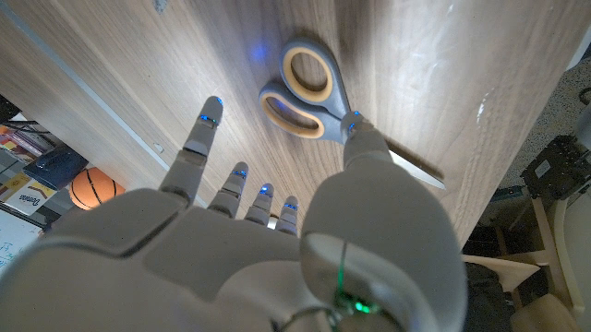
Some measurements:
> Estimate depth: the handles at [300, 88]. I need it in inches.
6.9 in
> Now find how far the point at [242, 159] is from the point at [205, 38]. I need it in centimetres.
14.5 cm
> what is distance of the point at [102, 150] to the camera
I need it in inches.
16.2 in
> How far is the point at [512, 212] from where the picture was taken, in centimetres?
123.9 cm
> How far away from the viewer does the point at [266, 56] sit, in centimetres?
17.3 cm
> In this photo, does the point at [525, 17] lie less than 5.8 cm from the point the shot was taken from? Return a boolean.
False
